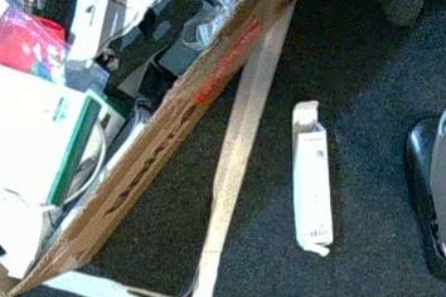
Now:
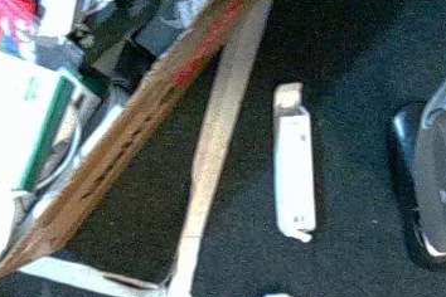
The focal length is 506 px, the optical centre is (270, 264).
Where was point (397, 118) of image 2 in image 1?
[413, 133]
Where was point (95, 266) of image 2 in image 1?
[119, 280]
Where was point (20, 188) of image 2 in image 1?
[48, 202]
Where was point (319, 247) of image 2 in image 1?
[338, 261]
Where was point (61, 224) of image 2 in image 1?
[87, 238]
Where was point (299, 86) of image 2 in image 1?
[315, 104]
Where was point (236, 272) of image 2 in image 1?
[255, 286]
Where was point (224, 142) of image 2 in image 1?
[244, 160]
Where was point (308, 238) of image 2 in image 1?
[326, 252]
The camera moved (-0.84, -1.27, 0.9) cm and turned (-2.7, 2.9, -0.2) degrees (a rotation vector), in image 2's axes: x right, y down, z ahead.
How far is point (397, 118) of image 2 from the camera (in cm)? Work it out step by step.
Same point in image 1: (413, 133)
Lens distortion: small
Without the rotation = (413, 133) rotated by (2.7, -2.9, 0.2) degrees = (388, 110)
Shift in x = 388 - 397 = -9 px, too small to triangulate
Depth by eye ~ 56.7 cm
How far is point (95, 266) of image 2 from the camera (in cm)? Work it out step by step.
Same point in image 1: (119, 280)
Lens distortion: small
Without the rotation = (119, 280) rotated by (2.7, -2.9, 0.2) degrees = (91, 256)
Shift in y = 256 - 266 = -10 px
Pixels from centre = 256 - 264 = -8 px
Depth = (focal length * move down - pixels from centre * move ahead) / shift = (506 * (-1.27) - (-8) * 0.9) / (-10) = (-642.62 - (-7.2)) / (-10) = -635.42 / (-10) = 63.5 cm
